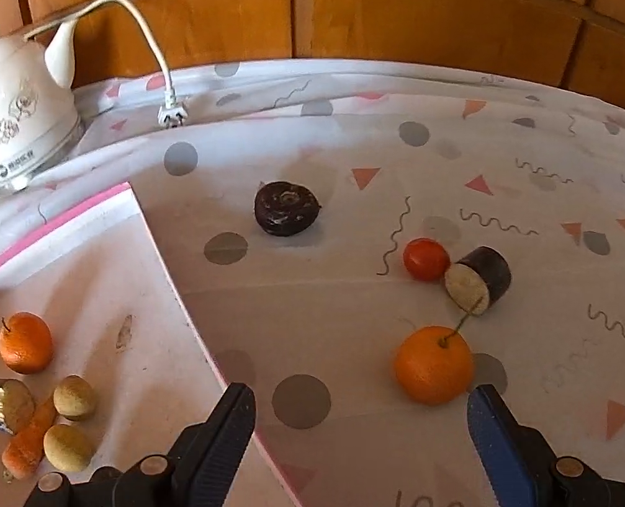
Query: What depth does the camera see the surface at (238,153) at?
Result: 33.1 centimeters
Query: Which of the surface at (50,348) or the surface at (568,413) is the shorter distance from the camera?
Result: the surface at (568,413)
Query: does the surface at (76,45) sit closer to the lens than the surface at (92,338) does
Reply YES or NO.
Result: NO
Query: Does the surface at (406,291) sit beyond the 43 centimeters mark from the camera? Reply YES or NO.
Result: NO
